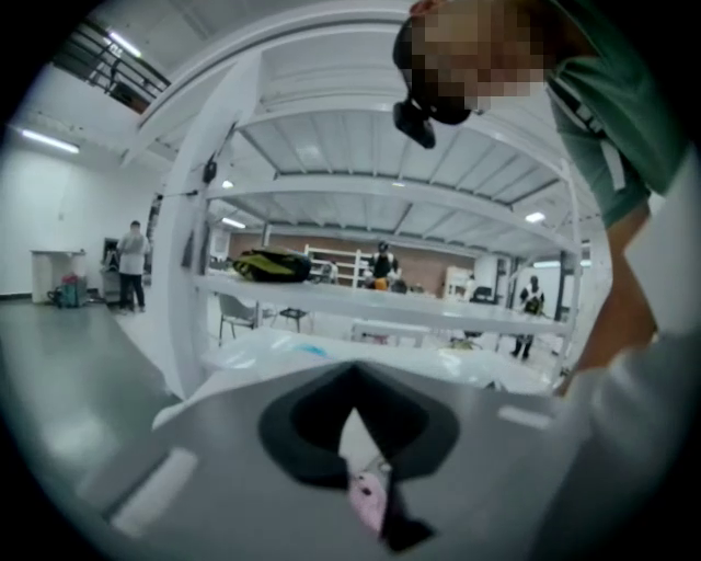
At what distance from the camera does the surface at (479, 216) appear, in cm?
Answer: 49
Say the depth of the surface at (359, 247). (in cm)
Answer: 579
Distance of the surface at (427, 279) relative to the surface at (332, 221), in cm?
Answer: 536
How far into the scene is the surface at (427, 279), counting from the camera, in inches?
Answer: 220
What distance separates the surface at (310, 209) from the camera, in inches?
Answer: 32
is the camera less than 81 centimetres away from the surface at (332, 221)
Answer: Nope
